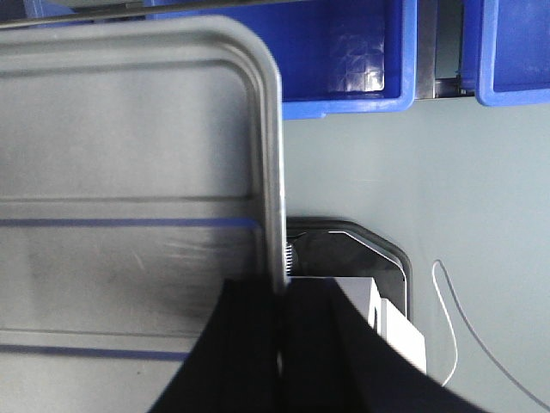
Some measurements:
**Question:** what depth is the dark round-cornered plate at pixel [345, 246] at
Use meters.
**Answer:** Around 0.935 meters

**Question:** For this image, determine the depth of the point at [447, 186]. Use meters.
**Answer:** Around 0.946 meters

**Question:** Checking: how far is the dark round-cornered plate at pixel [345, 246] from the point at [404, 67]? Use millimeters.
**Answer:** Around 498 millimeters

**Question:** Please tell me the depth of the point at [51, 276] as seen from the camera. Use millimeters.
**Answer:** Around 135 millimeters

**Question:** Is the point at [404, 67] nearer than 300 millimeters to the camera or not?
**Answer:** No

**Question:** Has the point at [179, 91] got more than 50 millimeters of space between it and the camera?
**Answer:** Yes

